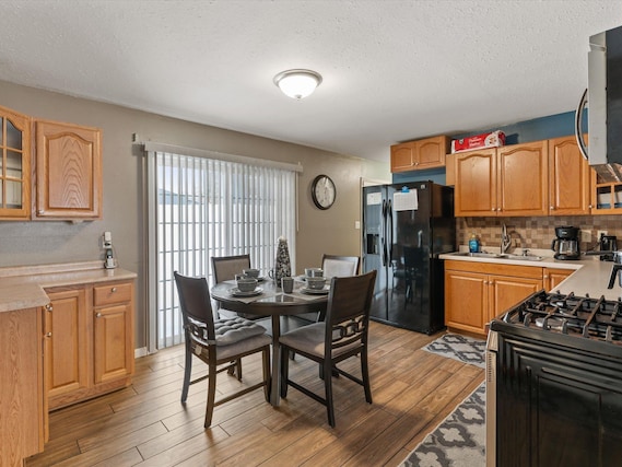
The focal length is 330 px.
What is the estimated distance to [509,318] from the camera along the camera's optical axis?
1.29 m

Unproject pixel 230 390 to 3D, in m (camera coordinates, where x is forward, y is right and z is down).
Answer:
(2.39, -0.60, 1.16)

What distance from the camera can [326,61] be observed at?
2.26 m

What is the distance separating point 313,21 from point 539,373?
1928 mm

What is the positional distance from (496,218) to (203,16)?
3.62 metres

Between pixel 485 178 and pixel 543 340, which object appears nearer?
pixel 543 340

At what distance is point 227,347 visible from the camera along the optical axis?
2.09 m

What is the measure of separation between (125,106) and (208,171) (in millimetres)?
947

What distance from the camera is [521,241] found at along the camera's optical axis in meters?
3.77

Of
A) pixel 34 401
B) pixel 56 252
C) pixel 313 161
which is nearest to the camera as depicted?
pixel 34 401

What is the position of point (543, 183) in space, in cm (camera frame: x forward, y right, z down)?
(336, 230, -50)

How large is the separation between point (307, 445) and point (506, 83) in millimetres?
2984

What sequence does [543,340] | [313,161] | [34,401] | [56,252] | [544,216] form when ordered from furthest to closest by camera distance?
[313,161], [544,216], [56,252], [34,401], [543,340]

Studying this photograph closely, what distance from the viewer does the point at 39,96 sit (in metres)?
2.52

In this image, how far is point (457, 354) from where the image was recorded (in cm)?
314

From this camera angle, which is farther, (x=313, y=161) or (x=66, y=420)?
(x=313, y=161)

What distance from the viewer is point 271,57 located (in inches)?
85.7

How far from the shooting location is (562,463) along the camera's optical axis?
43.9 inches

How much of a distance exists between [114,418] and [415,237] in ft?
10.4

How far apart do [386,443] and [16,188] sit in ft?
9.46

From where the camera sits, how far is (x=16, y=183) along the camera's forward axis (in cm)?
217

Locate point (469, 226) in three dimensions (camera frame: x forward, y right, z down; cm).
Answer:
(411, 193, -8)

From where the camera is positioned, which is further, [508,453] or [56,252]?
[56,252]
